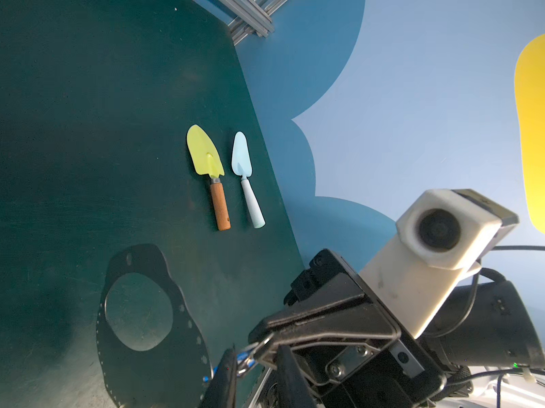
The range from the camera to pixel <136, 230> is 27.9 centimetres.
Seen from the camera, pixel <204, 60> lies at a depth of 49.4 centimetres.
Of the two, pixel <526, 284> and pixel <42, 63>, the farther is pixel <526, 284>.
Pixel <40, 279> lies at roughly 19.0 centimetres from the camera.
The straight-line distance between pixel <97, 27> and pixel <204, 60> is 21.2 centimetres.
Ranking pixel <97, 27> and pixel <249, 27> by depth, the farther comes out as pixel <249, 27>.
